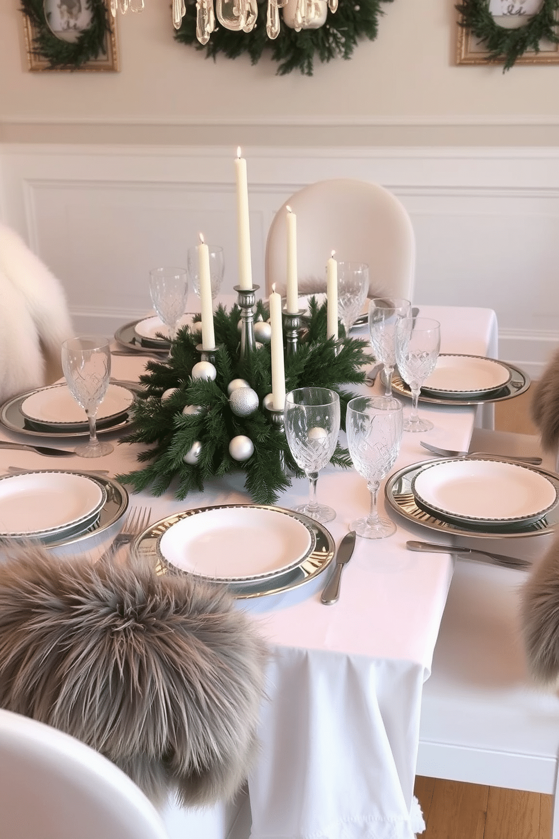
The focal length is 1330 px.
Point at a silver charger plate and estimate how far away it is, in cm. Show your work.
Pixel: (247, 588)
Edge pixels: (133, 543), (329, 563)
Size in the image = √((329 - 133)² + (563 - 543)²) = 197 px
Physical size ≈ 32.0 cm
Depth = focal length · physical size / size in the image = 1330 · 32.0 / 197 = 216.0 cm
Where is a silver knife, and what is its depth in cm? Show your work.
Pixel: (338, 569)
Edge pixels: (326, 604), (352, 530)
Size in the image = √((352 - 326)² + (604 - 530)²) = 78 px
Physical size ≈ 12.7 cm
Depth = focal length · physical size / size in the image = 1330 · 12.7 / 78 = 216.6 cm
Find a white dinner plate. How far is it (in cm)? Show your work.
Pixel: (236, 543)
Edge pixels: (158, 546), (313, 539)
Size in the image = √((313 - 158)² + (546 - 539)²) = 155 px
Physical size ≈ 26.2 cm
Depth = focal length · physical size / size in the image = 1330 · 26.2 / 155 = 224.8 cm
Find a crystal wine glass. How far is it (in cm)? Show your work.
Pixel: (374, 451)
Edge pixels: (374, 396), (374, 537)
Size in the image = 537 - 396 = 141 px
Physical size ≈ 24.0 cm
Depth = focal length · physical size / size in the image = 1330 · 24.0 / 141 = 226.4 cm
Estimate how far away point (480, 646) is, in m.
2.36
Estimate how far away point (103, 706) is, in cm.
173.8
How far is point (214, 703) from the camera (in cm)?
176.2
